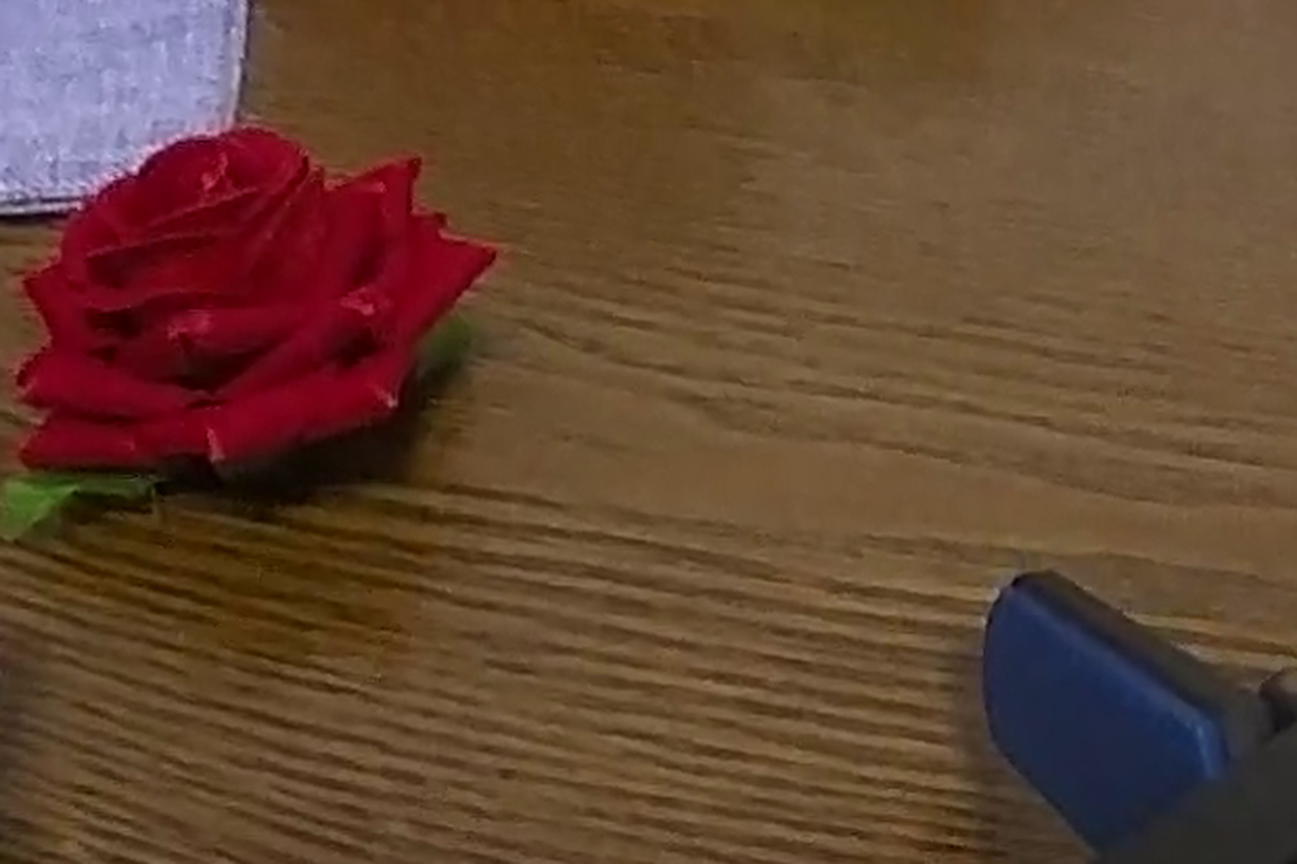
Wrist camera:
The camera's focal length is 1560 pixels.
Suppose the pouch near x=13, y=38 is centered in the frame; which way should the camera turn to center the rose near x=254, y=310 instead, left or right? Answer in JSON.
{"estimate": "right"}
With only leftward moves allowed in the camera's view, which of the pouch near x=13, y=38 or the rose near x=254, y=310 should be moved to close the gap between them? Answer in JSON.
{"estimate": "the rose"}
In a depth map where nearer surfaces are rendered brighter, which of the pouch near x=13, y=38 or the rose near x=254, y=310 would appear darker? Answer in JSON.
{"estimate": "the pouch"}
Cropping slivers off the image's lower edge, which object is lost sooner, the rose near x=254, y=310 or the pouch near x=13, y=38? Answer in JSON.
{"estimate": "the rose"}
